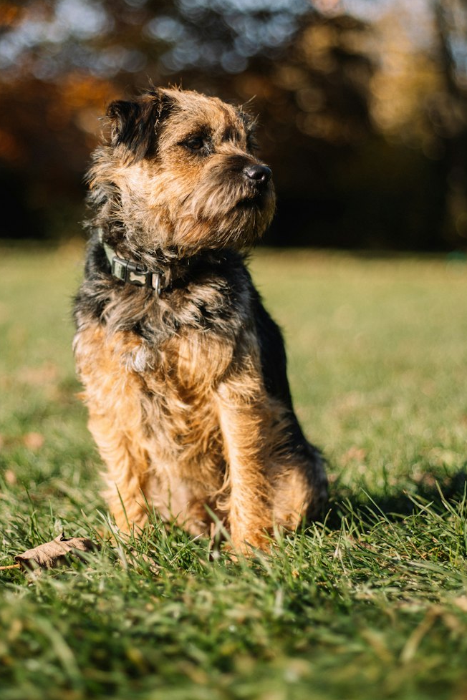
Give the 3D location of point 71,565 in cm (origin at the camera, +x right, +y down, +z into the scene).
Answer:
(-59, 79, 270)

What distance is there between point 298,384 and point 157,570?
432 centimetres

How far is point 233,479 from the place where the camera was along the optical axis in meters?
3.27

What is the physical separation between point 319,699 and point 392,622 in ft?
1.87

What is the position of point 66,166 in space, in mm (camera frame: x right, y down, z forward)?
(-7191, -7897, 30916)

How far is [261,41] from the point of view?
92.3ft

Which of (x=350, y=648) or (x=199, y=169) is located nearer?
(x=350, y=648)

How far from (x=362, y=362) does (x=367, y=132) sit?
26.1 metres

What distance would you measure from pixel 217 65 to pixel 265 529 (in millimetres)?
27562

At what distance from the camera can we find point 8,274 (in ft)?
49.6

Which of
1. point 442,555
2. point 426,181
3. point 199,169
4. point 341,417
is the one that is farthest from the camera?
point 426,181

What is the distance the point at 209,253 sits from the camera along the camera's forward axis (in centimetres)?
343

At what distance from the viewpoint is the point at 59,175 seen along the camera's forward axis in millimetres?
30983

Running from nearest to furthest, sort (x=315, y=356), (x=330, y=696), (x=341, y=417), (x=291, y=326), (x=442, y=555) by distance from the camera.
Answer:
1. (x=330, y=696)
2. (x=442, y=555)
3. (x=341, y=417)
4. (x=315, y=356)
5. (x=291, y=326)

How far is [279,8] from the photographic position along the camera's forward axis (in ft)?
89.0

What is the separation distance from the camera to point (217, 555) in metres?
2.77

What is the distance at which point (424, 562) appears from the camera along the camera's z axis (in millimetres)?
2621

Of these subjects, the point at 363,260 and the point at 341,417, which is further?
the point at 363,260

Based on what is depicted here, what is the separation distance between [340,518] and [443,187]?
28062mm

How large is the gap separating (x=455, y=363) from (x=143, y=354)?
532 centimetres

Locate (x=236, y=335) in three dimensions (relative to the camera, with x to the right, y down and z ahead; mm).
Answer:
(13, -65, 3174)

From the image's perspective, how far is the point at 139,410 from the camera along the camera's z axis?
322 centimetres

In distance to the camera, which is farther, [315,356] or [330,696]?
[315,356]
